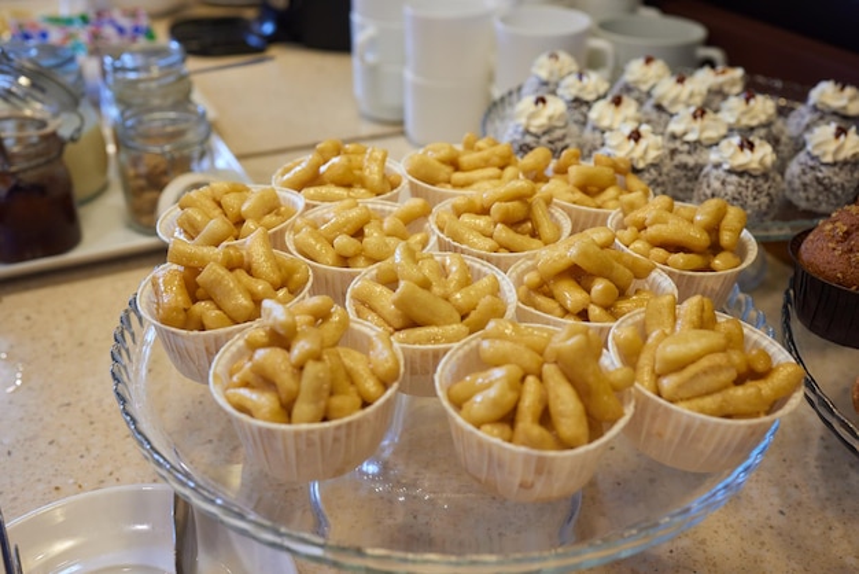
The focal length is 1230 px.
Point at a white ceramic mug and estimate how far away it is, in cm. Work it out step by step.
Position in the image: (659, 40)
Endpoints: (594, 30), (723, 51)
Span in pixels = √((723 - 594)² + (51 - 30)²) = 131 px
Actual span ≈ 9.7 cm
Depth = focal length × actual span / span in pixels = 1230 × 9.7 / 131 = 91.1 cm
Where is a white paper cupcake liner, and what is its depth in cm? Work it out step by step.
Position in the image: (516, 459)
Endpoints: (437, 392), (583, 485)
Span in pixels = √((583 - 437)² + (485 - 392)²) = 173 px
Actual span ≈ 6.7 cm
Depth = focal length × actual span / span in pixels = 1230 × 6.7 / 173 = 47.6 cm
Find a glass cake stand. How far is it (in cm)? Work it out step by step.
Position in the image: (408, 486)
Endpoints: (133, 437), (715, 508)
Span in pixels = √((715 - 133)² + (508 - 437)²) = 586 px
Actual span ≈ 23.9 cm
Depth = focal length × actual span / span in pixels = 1230 × 23.9 / 586 = 50.2 cm
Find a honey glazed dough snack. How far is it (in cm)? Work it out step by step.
Position in the image: (703, 360)
Endpoints: (615, 330), (789, 394)
Span in pixels = √((789 - 615)² + (394 - 330)²) = 185 px
Actual span ≈ 7.4 cm
Depth = focal length × actual span / span in pixels = 1230 × 7.4 / 185 = 49.2 cm
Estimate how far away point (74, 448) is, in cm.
58.8
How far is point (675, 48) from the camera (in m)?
0.876
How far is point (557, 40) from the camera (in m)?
0.829
